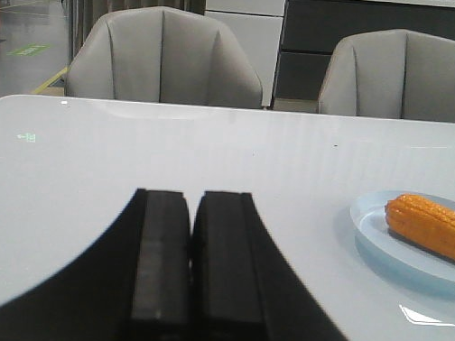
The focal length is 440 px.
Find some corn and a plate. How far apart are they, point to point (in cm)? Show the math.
Corn: pixel (430, 224), depth: about 46.9 cm
Plate: pixel (417, 264), depth: about 45.1 cm
Gap in the image plane: about 4.3 cm
Depth gap = 46.9 - 45.1 = 1.8 cm
Total distance = sqrt(gap in the image plane^2 + depth gap^2) = sqrt(4.3^2 + 1.8^2) = 4.7 cm
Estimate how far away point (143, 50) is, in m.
1.15
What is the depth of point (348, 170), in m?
0.65
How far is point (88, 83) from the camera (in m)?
1.06
